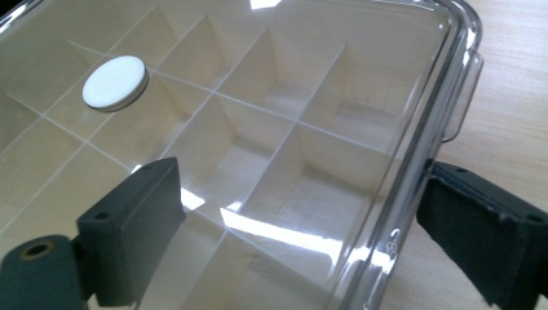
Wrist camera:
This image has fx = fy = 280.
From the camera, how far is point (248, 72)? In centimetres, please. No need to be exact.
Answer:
Point (248, 72) sits about 19 cm away.
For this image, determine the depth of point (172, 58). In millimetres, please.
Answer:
Roughly 198 mm.
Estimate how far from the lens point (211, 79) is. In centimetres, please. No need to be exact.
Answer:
Somewhere near 23 cm.
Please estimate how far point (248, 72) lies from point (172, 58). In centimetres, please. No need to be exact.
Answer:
It comes to 6 cm.
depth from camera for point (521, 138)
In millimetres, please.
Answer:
Estimated at 164 mm.
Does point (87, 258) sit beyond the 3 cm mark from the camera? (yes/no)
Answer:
yes
